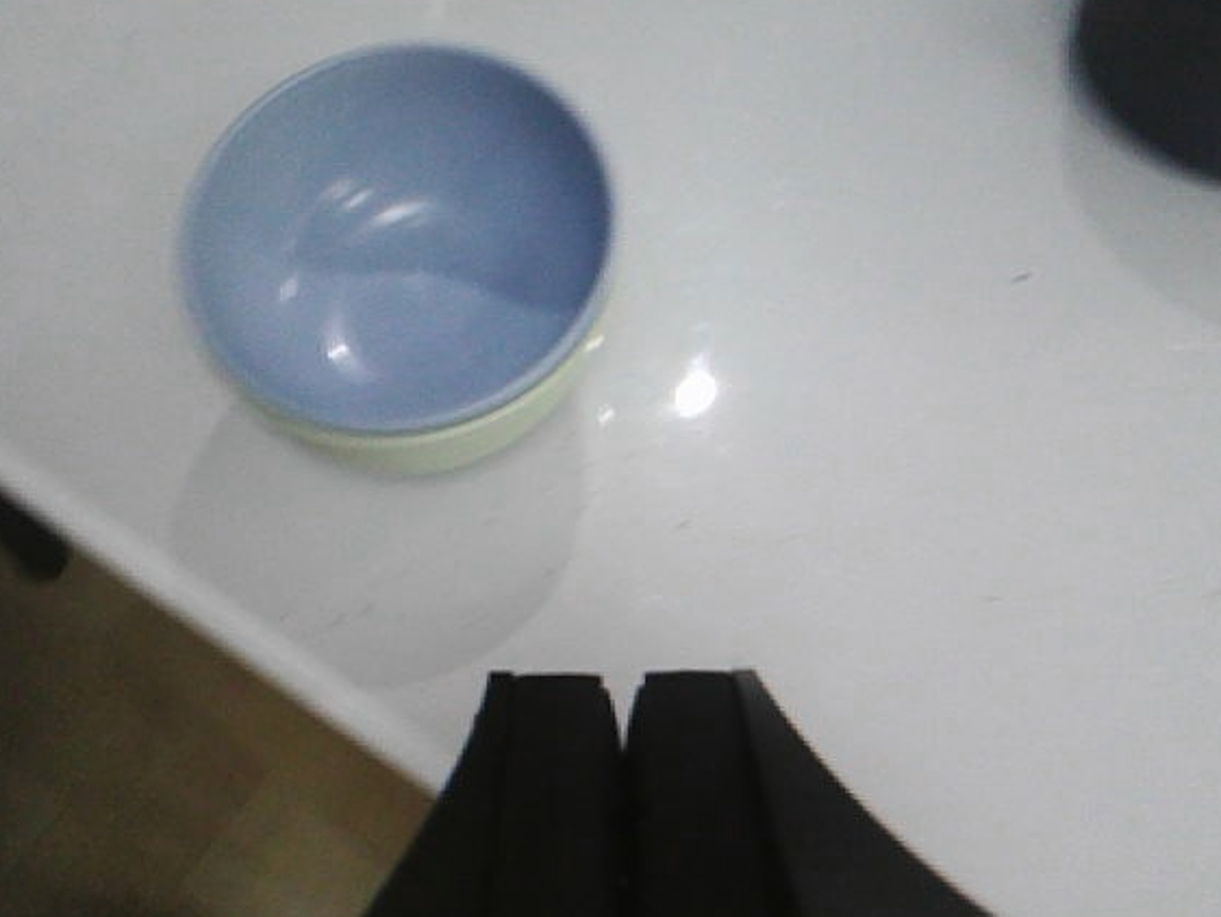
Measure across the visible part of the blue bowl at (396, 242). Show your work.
Real span ≈ 13.3 cm
Opposite edges: (183, 241), (609, 241)
Span in the image = 609 - 183 = 426 px
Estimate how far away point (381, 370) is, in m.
0.378
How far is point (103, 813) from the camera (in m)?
1.069
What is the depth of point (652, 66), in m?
0.480
